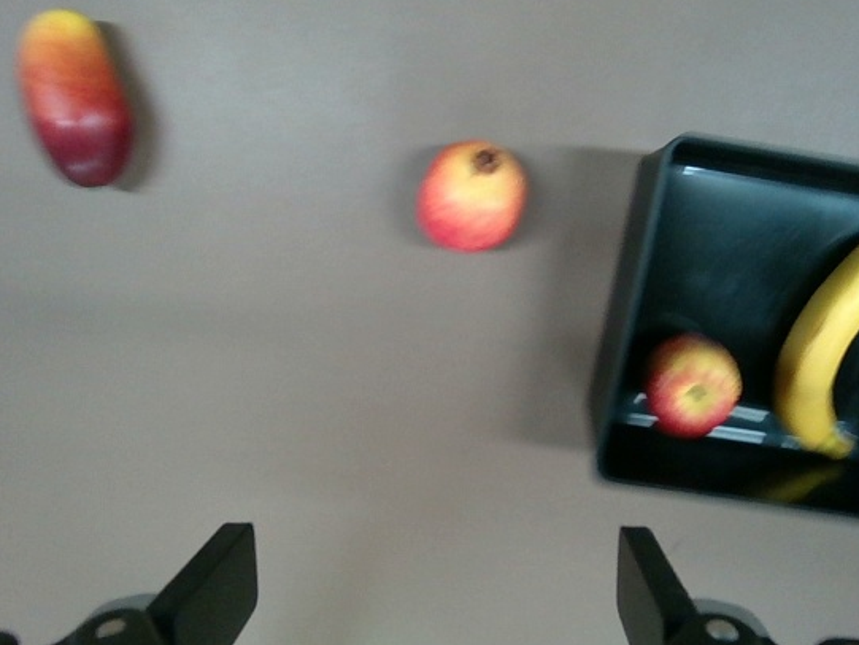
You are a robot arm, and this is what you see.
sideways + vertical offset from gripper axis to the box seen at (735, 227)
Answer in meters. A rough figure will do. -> 0.22 m right, 0.11 m up
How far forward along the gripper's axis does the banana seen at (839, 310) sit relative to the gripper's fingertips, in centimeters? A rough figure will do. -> about 30 cm
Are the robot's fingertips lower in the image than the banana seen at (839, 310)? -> yes
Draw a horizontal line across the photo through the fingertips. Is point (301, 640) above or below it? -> below
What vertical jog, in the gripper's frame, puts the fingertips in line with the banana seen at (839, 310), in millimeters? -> 48 mm up
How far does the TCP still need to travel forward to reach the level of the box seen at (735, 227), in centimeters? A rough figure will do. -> about 33 cm
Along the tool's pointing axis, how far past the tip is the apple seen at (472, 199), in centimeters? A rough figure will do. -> about 26 cm
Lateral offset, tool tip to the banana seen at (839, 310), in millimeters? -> 284 mm right
